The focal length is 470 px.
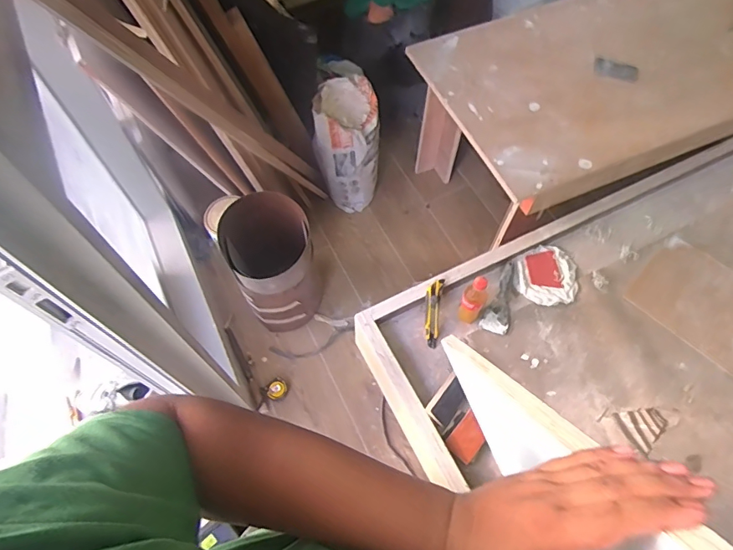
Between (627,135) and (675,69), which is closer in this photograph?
(627,135)

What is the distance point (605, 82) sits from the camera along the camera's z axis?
130.8cm

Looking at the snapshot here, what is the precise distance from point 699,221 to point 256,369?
1.391 metres

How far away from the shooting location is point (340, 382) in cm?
148.4

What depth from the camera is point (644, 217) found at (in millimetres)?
1346

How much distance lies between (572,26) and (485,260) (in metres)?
0.823

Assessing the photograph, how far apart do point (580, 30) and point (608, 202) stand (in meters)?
0.541

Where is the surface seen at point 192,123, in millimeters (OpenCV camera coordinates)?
(-438, -379, 1185)

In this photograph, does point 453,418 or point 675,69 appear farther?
point 675,69

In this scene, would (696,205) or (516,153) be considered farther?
(696,205)

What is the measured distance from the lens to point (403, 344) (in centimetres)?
116.2

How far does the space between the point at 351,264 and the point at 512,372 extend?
78.9 cm

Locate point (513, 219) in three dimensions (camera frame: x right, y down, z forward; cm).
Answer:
(41.7, -15.5, 133.2)

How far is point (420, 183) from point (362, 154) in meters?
0.348

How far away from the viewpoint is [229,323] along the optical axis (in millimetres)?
1614

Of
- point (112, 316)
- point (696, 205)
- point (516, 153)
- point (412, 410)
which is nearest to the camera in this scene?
point (112, 316)

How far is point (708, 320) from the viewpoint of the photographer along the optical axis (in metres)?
1.193

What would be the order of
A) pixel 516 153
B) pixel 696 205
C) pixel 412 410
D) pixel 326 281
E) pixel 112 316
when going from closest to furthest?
pixel 112 316 → pixel 412 410 → pixel 516 153 → pixel 696 205 → pixel 326 281

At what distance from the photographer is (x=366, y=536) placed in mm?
333

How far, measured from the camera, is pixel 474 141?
1248 millimetres

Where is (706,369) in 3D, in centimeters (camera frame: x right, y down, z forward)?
(82.9, 23.1, 113.4)

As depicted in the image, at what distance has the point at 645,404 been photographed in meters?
1.088

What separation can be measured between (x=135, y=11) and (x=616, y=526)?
1082 mm
